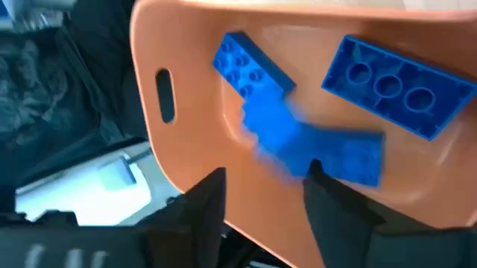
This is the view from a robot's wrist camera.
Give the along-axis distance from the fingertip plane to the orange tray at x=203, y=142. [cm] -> 11.3cm
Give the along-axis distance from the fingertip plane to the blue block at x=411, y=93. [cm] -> 2.2cm
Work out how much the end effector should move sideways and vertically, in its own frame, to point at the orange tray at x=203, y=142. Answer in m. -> Left by 0.045m, down by 0.030m
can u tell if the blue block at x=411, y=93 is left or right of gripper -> Right
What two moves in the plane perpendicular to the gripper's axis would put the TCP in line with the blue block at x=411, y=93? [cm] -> Right by 7.4cm, up by 3.4cm
